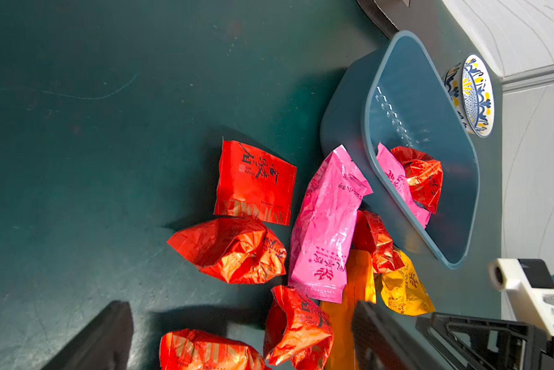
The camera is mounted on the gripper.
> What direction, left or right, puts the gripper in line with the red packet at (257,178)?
right
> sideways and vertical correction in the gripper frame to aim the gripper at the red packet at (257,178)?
1.0 centimetres right, 2.4 centimetres down
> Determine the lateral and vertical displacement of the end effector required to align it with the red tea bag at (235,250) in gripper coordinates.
0.6 centimetres left, 3.8 centimetres down
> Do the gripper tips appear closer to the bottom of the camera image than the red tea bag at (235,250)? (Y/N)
Y
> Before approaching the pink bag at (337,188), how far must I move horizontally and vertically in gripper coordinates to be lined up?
7.9 centimetres right, 3.7 centimetres down
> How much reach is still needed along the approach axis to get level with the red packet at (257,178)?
13.5 centimetres
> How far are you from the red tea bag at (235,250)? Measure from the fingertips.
8.3 centimetres
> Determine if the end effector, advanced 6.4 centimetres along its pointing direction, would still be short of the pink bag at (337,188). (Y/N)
Y
